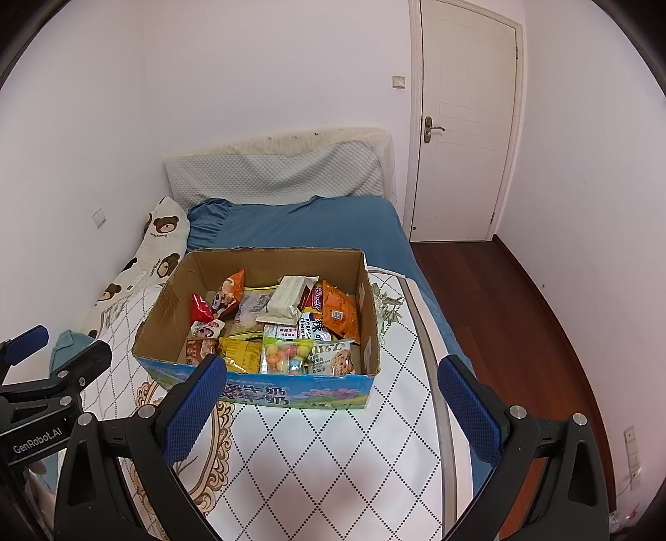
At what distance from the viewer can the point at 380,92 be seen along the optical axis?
135.4 centimetres

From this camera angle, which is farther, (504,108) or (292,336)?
(504,108)

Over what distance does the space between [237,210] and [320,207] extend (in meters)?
0.605

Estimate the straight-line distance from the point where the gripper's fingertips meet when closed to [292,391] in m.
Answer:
0.221

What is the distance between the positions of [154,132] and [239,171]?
2.536ft

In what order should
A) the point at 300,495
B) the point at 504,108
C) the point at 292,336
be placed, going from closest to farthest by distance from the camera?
the point at 300,495 → the point at 292,336 → the point at 504,108

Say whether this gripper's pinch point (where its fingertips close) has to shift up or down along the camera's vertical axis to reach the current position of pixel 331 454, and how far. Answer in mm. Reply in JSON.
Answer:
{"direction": "down", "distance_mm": 211}

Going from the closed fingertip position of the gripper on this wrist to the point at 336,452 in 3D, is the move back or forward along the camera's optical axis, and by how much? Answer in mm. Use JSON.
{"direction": "forward", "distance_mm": 177}

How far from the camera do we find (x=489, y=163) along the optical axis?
5.096 ft

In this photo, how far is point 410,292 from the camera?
22.06 inches

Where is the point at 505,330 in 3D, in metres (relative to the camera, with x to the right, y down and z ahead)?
(0.941, 0.278, 1.175)

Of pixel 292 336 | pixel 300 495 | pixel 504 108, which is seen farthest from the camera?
pixel 504 108

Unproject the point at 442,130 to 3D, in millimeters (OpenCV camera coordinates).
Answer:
(751, -1037, 1454)

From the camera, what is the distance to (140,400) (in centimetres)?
33.6

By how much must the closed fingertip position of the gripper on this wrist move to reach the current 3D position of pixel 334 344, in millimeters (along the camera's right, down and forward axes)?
(0, 66, 274)

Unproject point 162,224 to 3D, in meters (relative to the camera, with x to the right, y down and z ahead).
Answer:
(-1.087, -0.351, 1.343)

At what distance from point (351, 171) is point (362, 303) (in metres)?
1.440

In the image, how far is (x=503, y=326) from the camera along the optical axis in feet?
3.928

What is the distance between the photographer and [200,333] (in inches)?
16.47

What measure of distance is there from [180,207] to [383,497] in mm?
1891

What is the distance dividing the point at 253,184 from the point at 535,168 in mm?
2023

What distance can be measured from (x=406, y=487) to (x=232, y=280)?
0.469m

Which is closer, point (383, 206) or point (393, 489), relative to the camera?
point (393, 489)

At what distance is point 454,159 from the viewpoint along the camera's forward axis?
157.9cm

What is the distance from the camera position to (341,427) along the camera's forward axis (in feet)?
1.105

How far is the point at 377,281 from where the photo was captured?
59.0 cm

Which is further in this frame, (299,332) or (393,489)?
(299,332)
